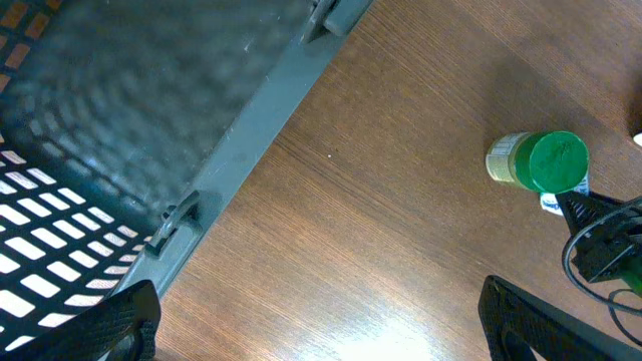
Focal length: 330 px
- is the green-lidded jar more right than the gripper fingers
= yes
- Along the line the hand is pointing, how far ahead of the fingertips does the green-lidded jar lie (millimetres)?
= 242
